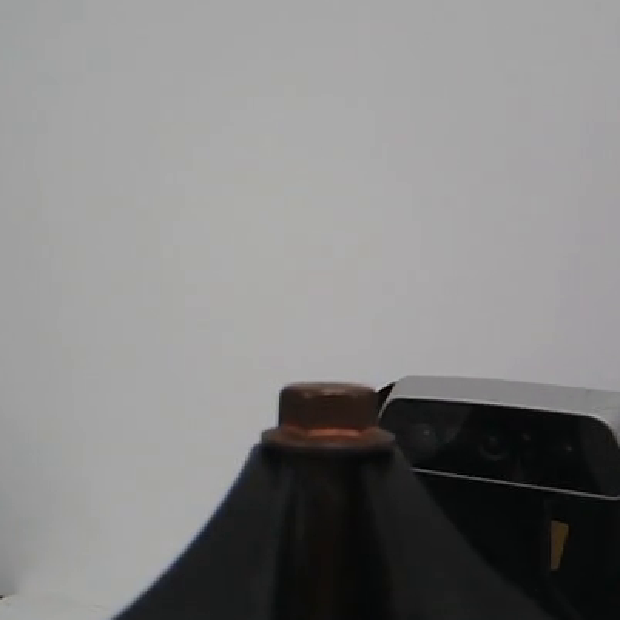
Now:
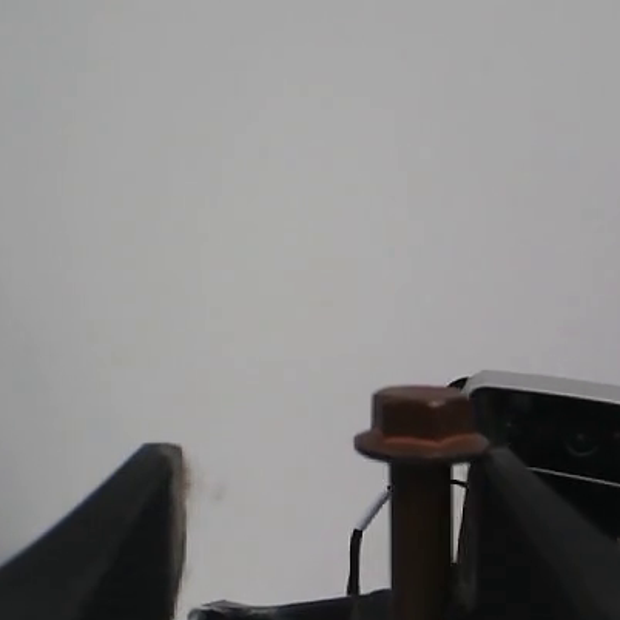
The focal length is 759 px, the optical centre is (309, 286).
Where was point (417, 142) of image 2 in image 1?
[362, 127]
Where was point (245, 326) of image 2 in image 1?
[211, 327]
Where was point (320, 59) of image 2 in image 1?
[256, 52]
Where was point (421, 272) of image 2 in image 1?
[380, 255]
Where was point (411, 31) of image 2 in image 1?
[344, 16]
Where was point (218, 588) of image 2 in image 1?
hidden
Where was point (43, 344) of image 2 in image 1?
[9, 366]
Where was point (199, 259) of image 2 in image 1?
[157, 265]
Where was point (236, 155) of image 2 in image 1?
[183, 156]
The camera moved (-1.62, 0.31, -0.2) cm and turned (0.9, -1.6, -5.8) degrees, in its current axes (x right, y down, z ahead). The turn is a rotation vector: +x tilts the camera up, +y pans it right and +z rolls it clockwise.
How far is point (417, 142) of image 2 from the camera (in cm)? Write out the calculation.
Same point in image 1: (362, 127)
Lens distortion: small
Corrected for the turn = (362, 127) rotated by (-0.9, 1.6, 5.8) degrees = (398, 146)
Parallax in x = 398 − 417 = -19 px
Pixels from centre = 398 − 309 = 89 px
Depth = (focal length × move right − pixels from centre × move ahead) ÷ parallax = (759 × (-1.62) − 89 × (-0.2)) ÷ (-19) = (-1229.58 − (-17.8)) ÷ (-19) = -1211.78 ÷ (-19) = 63.8 cm
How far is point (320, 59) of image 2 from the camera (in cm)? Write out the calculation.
Same point in image 1: (256, 52)
Lens distortion: small
Corrected for the turn = (256, 52) rotated by (-0.9, 1.6, 5.8) degrees = (301, 62)
Parallax in x = 301 − 320 = -19 px
Pixels from centre = 301 − 309 = -8 px
Depth = (focal length × move right − pixels from centre × move ahead) ÷ parallax = (759 × (-1.62) − (-8) × (-0.2)) ÷ (-19) = (-1229.58 − 1.6) ÷ (-19) = -1231.18 ÷ (-19) = 64.8 cm
